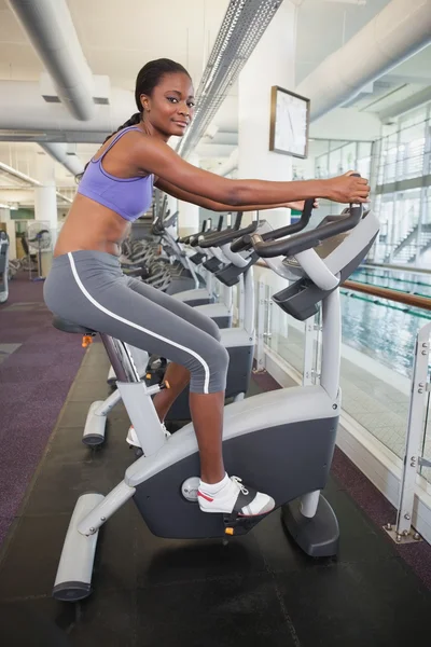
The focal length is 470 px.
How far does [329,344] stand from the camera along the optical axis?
164cm

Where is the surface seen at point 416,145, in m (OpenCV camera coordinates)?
(4.53, -4.02, 10.69)

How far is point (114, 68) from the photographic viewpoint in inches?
309

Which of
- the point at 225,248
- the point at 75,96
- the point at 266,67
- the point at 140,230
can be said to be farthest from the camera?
the point at 140,230

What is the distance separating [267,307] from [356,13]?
13.5 feet

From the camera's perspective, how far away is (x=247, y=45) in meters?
4.08

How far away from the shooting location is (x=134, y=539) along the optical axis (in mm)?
1856

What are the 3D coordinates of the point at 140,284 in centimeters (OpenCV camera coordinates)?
(-27, -14, 173)

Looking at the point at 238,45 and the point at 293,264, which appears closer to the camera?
the point at 293,264

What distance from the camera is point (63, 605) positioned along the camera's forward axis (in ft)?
4.93

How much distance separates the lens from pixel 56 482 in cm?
225

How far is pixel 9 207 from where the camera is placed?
20.7 metres

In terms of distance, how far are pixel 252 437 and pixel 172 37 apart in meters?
6.50

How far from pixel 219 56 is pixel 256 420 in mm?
3925

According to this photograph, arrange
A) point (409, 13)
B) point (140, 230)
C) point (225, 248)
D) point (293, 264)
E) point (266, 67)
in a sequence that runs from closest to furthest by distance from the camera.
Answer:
point (293, 264)
point (225, 248)
point (409, 13)
point (266, 67)
point (140, 230)

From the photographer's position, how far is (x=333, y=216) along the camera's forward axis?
4.89 ft

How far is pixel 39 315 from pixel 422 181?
826cm

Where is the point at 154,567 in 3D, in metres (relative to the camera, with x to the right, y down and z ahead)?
(-0.22, 0.87, 1.69)

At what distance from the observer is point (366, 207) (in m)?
1.48

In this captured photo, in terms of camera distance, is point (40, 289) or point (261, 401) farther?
point (40, 289)

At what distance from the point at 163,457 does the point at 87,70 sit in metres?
6.05

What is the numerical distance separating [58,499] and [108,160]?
1.50m
